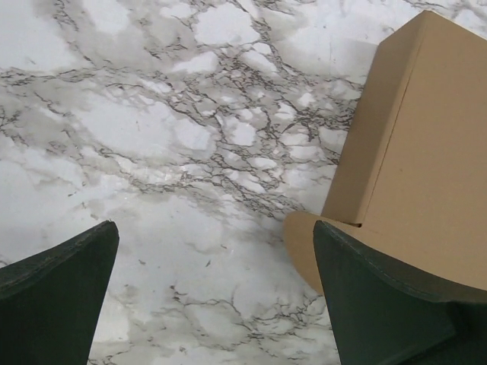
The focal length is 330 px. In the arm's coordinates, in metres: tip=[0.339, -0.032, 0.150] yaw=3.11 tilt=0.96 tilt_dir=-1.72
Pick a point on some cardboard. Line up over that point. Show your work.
Cardboard: pixel (439, 194)
Where the gripper would land: (194, 221)
Gap right in the picture: about 0.185 m
Gap up in the picture: about 0.021 m
Picture right, in the arm's axes = (cos(yaw), sin(yaw)) = (cos(3.11), sin(3.11)) = (-1.000, 0.032)
Picture up, in the arm's axes = (-sin(yaw), cos(yaw)) = (-0.032, -1.000)
Move = gap right * picture right + gap up * picture up = 0.185 * (-1.000, 0.032) + 0.021 * (-0.032, -1.000) = (-0.186, -0.015) m
Target = tip + move = (0.339, -0.032) + (-0.186, -0.015) = (0.153, -0.047) m
Distance to move = sqrt((-0.186)^2 + (-0.015)^2) = 0.187 m
Lined up before moving (within 0.02 m)? 0.187 >= 0.02, so no
